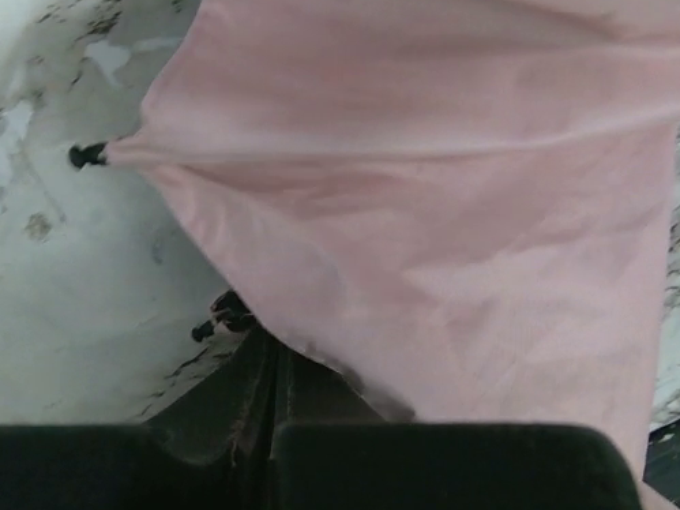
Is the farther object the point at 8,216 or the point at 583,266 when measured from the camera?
the point at 583,266

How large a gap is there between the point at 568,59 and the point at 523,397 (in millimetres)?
93

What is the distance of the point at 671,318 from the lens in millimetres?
210

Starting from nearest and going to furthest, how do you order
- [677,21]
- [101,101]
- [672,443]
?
[101,101], [677,21], [672,443]

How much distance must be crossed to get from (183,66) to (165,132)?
0.57 inches

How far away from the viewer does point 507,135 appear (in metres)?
0.148

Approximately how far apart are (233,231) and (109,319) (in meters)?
0.039

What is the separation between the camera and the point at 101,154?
12.2cm

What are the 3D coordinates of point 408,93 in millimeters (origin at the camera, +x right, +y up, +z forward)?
(16, 38, 139)

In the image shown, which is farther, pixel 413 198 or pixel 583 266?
pixel 583 266

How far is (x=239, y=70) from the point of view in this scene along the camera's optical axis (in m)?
0.124

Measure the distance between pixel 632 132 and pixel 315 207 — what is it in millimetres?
97

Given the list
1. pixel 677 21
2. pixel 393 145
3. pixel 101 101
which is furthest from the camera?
pixel 677 21

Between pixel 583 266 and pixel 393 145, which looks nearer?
pixel 393 145

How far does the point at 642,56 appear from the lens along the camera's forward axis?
16.0 centimetres

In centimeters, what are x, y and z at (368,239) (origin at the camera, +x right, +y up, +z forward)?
(0.7, 0.4, 14.0)

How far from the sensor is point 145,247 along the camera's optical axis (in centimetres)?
13.2

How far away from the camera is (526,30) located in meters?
0.147

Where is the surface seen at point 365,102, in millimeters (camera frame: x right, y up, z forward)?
(6, 35, 135)

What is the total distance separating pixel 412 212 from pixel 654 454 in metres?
0.164

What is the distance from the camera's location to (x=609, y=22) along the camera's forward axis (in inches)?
6.10

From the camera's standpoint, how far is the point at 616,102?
0.158 meters

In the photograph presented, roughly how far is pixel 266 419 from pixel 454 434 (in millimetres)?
55
